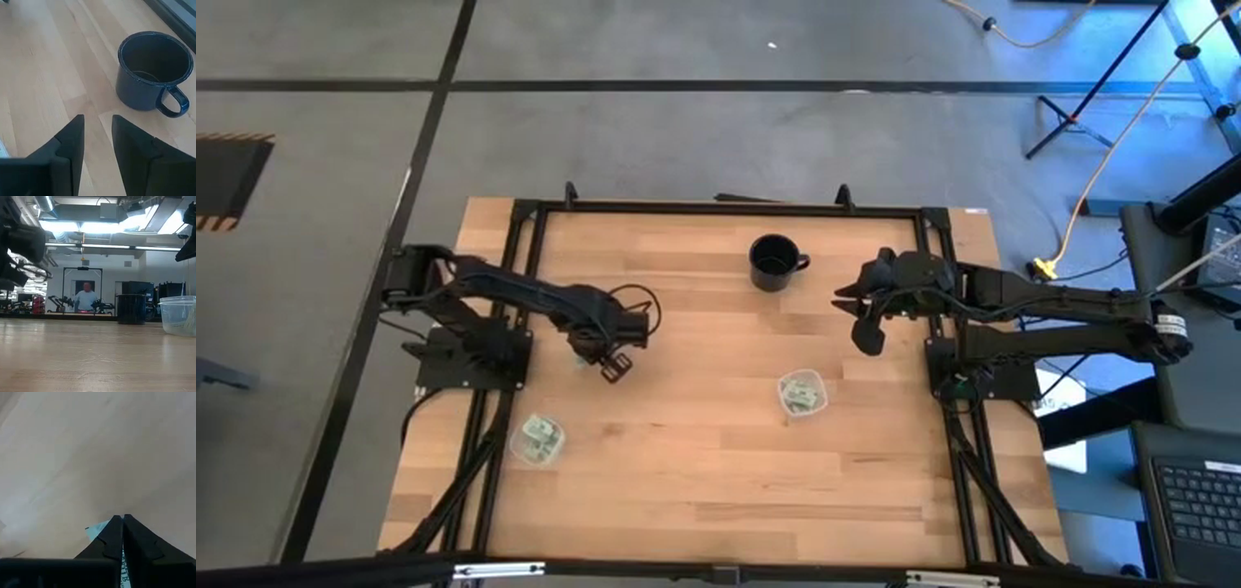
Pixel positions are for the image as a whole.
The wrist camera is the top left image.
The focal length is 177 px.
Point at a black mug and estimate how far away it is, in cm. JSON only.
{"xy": [154, 71], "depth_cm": 31.6}
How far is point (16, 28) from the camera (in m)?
0.42
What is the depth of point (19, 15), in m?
0.45
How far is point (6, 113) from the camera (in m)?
0.31
